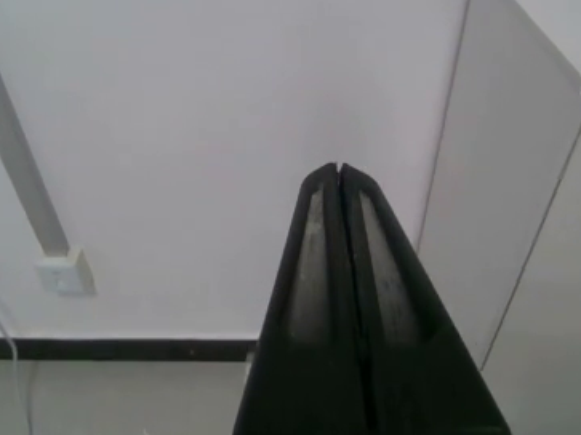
How far does the camera sit from the surface at (229, 75)?
Options: 0.59 metres | 0.91 metres | 0.25 metres | 0.38 metres
Answer: 0.59 metres
From where this photo was taken, how far away is the surface at (245, 53)?
Options: 0.98 metres | 0.57 metres
Answer: 0.57 metres
Need to know how much deeper the surface at (106, 31) is than the surface at (538, 271).
Options: 0.07 metres | 0.14 metres
Answer: 0.14 metres
